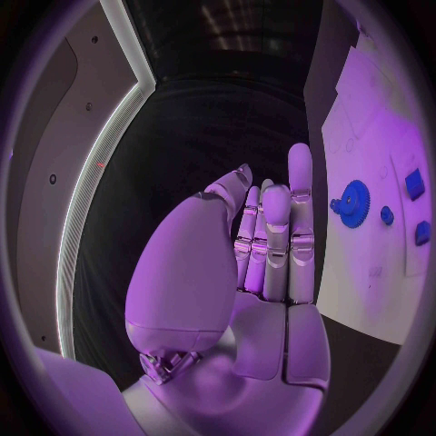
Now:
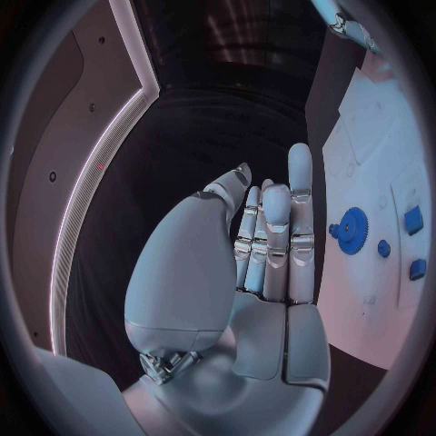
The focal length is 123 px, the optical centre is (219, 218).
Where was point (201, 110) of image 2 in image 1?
[198, 100]
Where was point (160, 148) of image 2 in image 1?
[159, 140]
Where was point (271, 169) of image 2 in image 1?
[270, 155]
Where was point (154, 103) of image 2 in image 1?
[151, 96]
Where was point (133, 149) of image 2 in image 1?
[132, 144]
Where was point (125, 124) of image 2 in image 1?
[123, 121]
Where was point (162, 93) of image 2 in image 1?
[158, 85]
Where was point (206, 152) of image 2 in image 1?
[205, 140]
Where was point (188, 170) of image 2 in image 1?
[188, 159]
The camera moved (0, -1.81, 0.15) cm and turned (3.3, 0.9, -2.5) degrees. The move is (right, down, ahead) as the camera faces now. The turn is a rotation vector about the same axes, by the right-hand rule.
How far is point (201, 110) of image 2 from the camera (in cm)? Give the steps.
Match in image 1: (198, 100)
Lens distortion: too large to triangulate
Estimated depth ≈ 85.7 cm
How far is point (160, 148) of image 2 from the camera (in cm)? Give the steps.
Match in image 1: (159, 140)
Lens distortion: too large to triangulate
Estimated depth ≈ 82.3 cm
